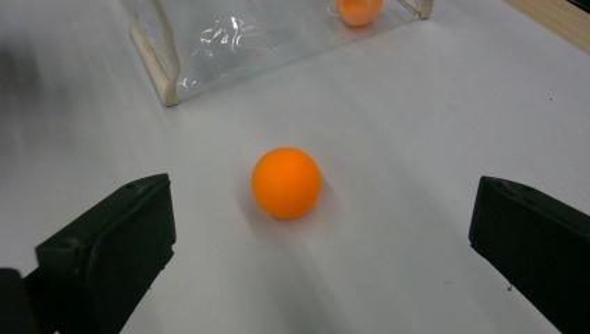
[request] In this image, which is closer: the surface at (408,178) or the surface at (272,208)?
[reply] The surface at (272,208) is closer to the camera.
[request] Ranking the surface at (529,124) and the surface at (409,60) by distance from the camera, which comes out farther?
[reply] I'd go with the surface at (409,60).
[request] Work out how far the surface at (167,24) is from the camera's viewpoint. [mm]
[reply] Depth: 171 mm.
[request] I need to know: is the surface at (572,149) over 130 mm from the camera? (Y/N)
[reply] Y
